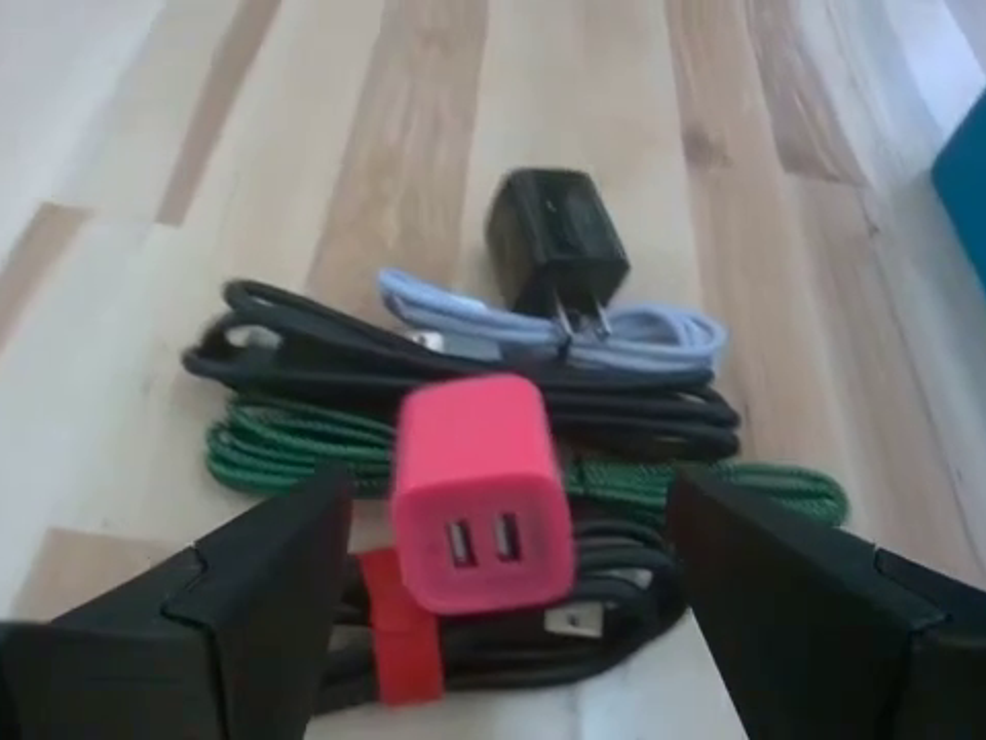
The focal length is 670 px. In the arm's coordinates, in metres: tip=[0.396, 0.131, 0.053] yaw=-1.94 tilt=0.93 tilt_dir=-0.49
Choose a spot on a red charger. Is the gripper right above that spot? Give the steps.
Red charger: pixel (477, 494)
Spot straight below the gripper: (493, 522)
Offset right in the picture: about -0.004 m
Offset up in the picture: about 0.005 m
Picture right, in the arm's axes = (cos(yaw), sin(yaw)) = (cos(-1.94), sin(-1.94)) = (-0.361, -0.933)
Picture up, in the arm's axes = (-sin(yaw), cos(yaw)) = (0.933, -0.361)
Move = offset right * picture right + offset up * picture up = -0.004 * (-0.361, -0.933) + 0.005 * (0.933, -0.361) = (0.006, 0.002) m
Target = tip + move = (0.396, 0.131) + (0.006, 0.002) = (0.402, 0.133) m
Length of the move = sqrt(0.006^2 + 0.002^2) = 0.006 m
Lined up (within 0.02 m)? 0.006 < 0.02, so yes
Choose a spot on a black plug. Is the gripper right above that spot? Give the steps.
Black plug: pixel (555, 243)
Spot straight below the gripper: (493, 522)
Offset right in the picture: about 0.026 m
Offset up in the picture: about 0.094 m
Picture right, in the arm's axes = (cos(yaw), sin(yaw)) = (cos(-1.94), sin(-1.94)) = (-0.361, -0.933)
Picture up, in the arm's axes = (-sin(yaw), cos(yaw)) = (0.933, -0.361)
Move = offset right * picture right + offset up * picture up = 0.026 * (-0.361, -0.933) + 0.094 * (0.933, -0.361) = (0.078, -0.058) m
Target = tip + move = (0.396, 0.131) + (0.078, -0.058) = (0.474, 0.073) m
Length of the move = sqrt(0.078^2 + (-0.058)^2) = 0.097 m
Lined up (within 0.02 m)? 0.097 >= 0.02, so no
